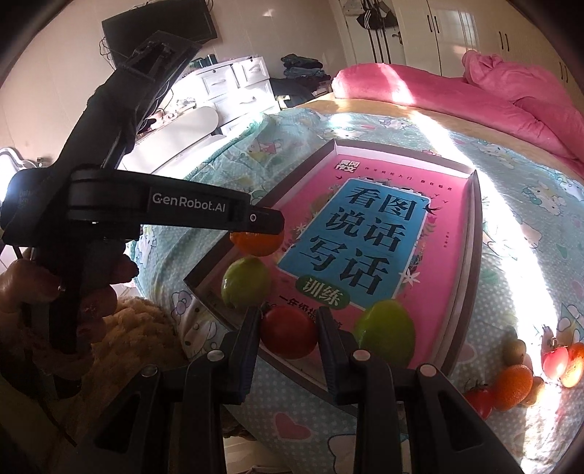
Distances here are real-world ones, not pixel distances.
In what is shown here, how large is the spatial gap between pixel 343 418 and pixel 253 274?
0.131 meters

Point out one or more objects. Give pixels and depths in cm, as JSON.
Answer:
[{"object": "red tomato", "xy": [288, 332], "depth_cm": 10.4}, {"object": "orange", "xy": [257, 243], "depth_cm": 17.7}]

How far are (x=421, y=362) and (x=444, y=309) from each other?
0.049m

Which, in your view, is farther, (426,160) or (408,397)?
(426,160)

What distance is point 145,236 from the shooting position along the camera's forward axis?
336mm

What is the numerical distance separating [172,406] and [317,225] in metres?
0.214

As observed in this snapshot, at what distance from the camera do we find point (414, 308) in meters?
0.156

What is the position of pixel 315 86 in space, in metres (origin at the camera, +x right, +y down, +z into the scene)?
(0.226, -1.471, 1.537)

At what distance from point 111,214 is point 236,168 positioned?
0.356 meters

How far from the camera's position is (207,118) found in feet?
3.309

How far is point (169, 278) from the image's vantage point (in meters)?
0.252

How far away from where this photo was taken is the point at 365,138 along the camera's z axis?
37.1 centimetres

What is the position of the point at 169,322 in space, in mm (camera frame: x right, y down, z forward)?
(-139, 77, 224)

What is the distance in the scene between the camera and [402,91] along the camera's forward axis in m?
0.516

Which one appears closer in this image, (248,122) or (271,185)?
(271,185)

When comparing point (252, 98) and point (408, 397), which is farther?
point (252, 98)

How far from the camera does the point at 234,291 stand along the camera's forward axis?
6.70 inches

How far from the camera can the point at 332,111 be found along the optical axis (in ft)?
1.815
